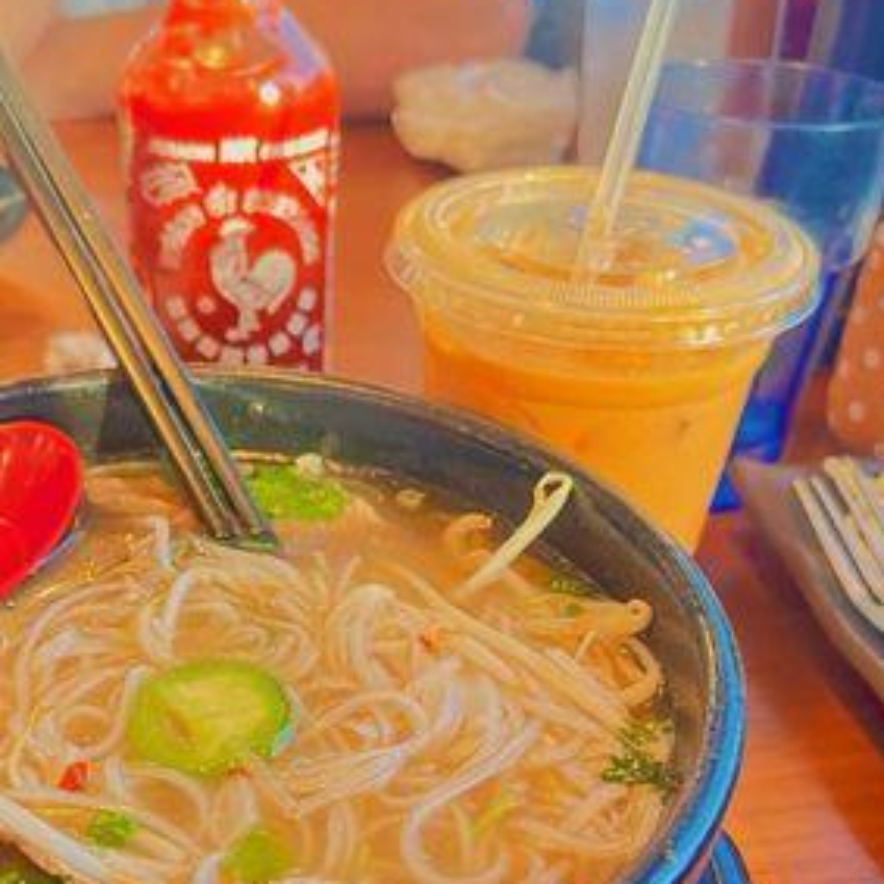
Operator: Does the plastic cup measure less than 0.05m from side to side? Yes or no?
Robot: no
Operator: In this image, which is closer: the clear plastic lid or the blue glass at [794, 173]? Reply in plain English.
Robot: The closer one is the clear plastic lid.
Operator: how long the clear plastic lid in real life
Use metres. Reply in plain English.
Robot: It's about 0.103m long.
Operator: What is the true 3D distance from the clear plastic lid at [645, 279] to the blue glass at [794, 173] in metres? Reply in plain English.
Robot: Approximately 0.102m.
